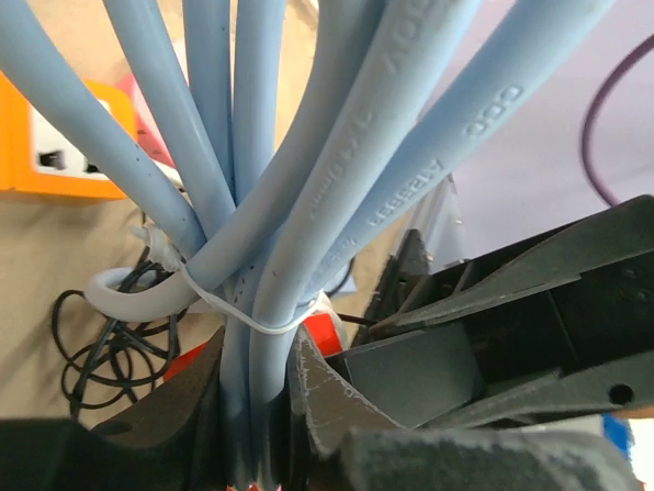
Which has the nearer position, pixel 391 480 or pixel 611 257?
pixel 391 480

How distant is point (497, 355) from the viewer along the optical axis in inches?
8.38

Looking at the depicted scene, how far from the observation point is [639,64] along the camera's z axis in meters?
0.579

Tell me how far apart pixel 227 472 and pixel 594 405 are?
139mm

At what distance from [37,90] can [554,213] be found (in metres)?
0.777

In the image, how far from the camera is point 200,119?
2.92 inches

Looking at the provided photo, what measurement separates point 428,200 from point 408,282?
6.90 inches

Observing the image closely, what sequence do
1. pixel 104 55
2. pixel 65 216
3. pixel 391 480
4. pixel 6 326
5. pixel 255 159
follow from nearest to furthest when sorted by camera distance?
pixel 391 480 < pixel 255 159 < pixel 6 326 < pixel 65 216 < pixel 104 55

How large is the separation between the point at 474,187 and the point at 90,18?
0.640m

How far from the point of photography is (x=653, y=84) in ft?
1.927

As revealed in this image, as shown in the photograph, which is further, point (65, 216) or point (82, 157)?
point (65, 216)

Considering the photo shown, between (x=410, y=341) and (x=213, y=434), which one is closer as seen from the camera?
(x=213, y=434)

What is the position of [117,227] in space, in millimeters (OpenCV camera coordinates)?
(-105, -9, 228)

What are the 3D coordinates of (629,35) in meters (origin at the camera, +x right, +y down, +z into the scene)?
(0.344, -0.240, 0.565)

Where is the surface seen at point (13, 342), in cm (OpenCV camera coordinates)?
(-12.8, 3.9, 18.2)

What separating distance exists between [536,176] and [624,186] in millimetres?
111

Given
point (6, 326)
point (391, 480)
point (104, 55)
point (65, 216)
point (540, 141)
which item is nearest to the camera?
point (391, 480)

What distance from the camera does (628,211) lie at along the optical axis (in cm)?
19.3

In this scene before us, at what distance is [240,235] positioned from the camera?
0.264ft

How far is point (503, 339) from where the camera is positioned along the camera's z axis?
0.700 feet

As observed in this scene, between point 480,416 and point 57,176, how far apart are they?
0.579 feet

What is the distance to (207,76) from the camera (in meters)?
0.072

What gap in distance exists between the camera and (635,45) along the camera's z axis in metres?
0.569
